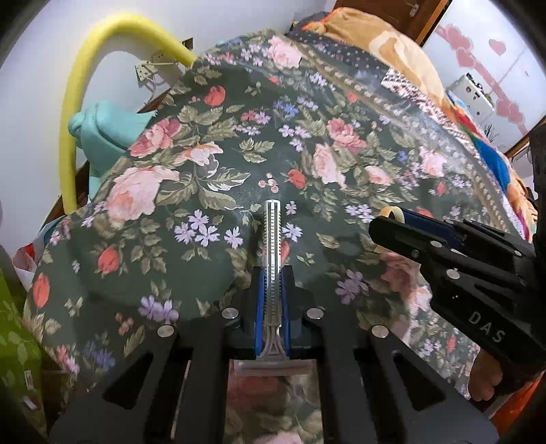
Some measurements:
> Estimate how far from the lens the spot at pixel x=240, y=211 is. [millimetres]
approx. 139 mm
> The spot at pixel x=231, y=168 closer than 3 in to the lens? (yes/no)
no
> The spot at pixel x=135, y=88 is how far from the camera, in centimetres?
approx. 56.6 cm
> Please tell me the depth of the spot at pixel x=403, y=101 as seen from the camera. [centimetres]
approx. 26.1 cm
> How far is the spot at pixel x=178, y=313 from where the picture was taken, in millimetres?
approx. 115 mm
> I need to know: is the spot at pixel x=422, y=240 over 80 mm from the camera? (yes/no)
yes
